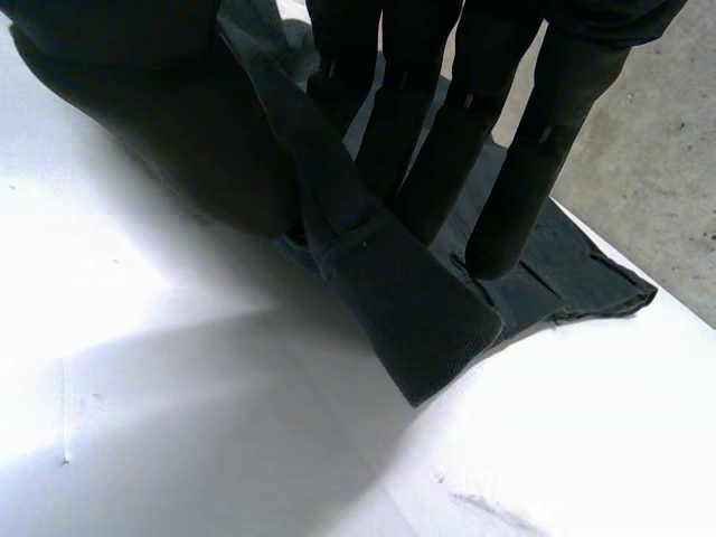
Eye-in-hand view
From the lens, the spot at pixel <599, 406> is about 37.1 centimetres away.
The z-distance from the camera to the spot at pixel <707, 101> is 49.5 centimetres.
From where the picture was taken, the spot at pixel <559, 375> is about 37.7 centimetres away.
The depth at the spot at pixel <706, 406> is 42.0 centimetres.
The distance separating the spot at pixel <707, 101> and the spot at pixel <599, 406> is roughly 38.2 centimetres.
The spot at pixel <670, 115> sits 51.8 centimetres from the camera.
Between the spot at pixel <713, 339> and the spot at pixel <559, 413>, the object deeper in the scene is the spot at pixel <713, 339>.
From the spot at pixel <713, 339> to the spot at pixel <559, 413> it is 29.5 centimetres.
